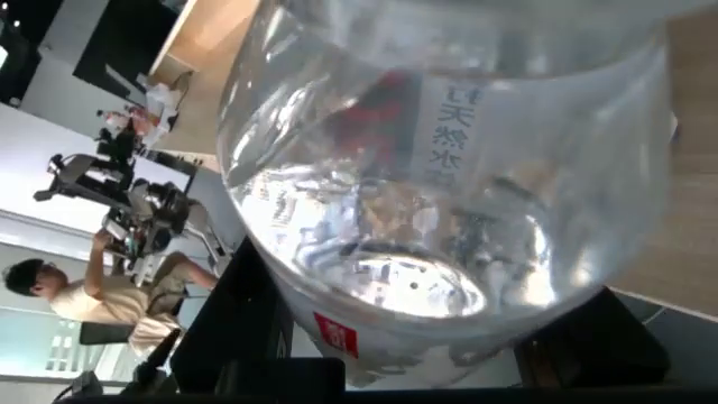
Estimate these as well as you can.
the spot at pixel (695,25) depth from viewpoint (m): 0.425
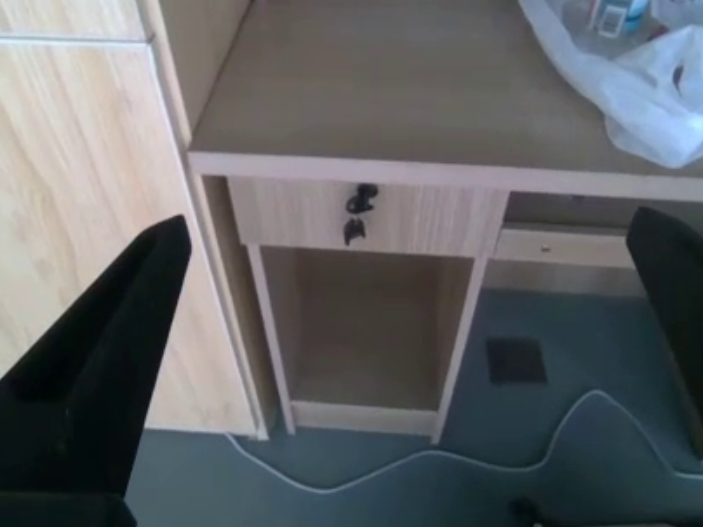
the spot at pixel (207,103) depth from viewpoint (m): 0.603
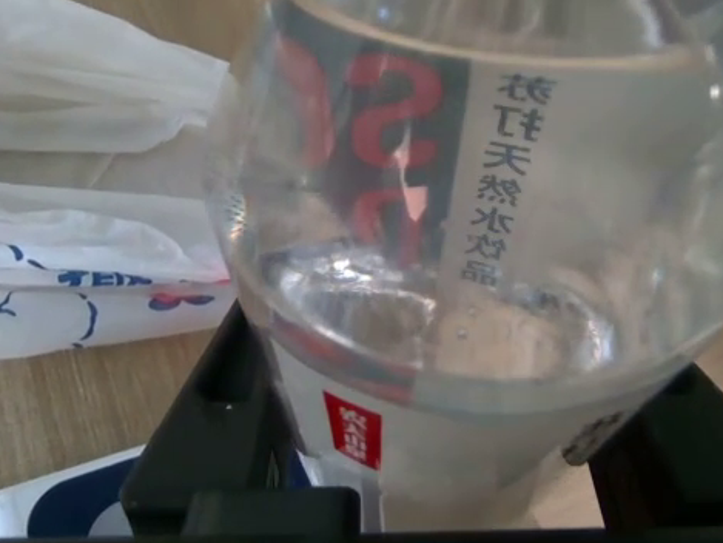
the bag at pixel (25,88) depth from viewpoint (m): 0.257
